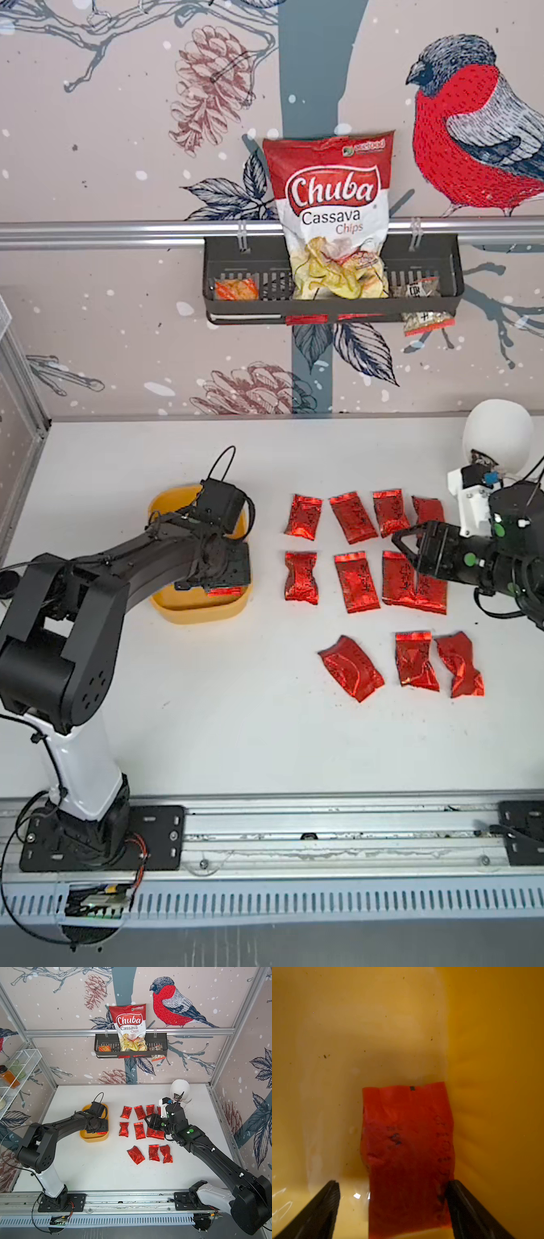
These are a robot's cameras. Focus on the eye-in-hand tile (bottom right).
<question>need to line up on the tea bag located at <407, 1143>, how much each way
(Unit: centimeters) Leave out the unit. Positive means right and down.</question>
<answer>+0.7, -3.1</answer>
